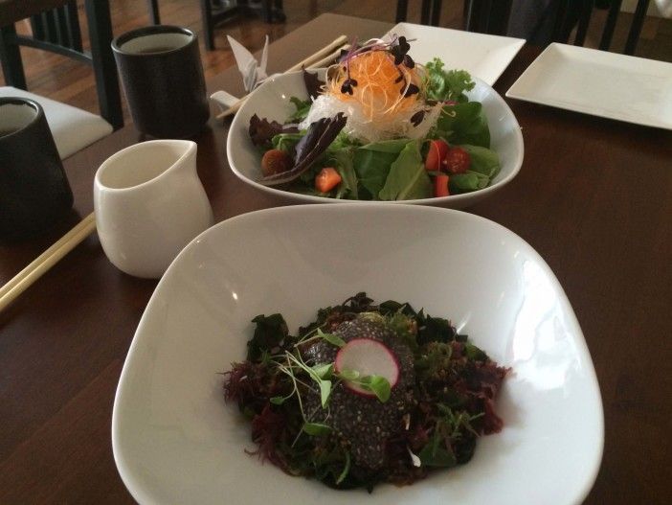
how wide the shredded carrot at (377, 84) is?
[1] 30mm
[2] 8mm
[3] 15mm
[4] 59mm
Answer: 4
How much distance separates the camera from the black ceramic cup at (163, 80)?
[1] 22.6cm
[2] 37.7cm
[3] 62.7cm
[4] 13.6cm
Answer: 3
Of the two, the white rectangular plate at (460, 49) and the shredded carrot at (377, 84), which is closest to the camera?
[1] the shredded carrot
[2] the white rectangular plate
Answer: 1
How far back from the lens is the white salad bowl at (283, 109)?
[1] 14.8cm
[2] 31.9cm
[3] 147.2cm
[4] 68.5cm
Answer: 4
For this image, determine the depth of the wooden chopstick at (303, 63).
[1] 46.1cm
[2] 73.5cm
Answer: 2
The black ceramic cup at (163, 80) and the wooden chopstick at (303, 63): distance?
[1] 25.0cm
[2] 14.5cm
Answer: 2
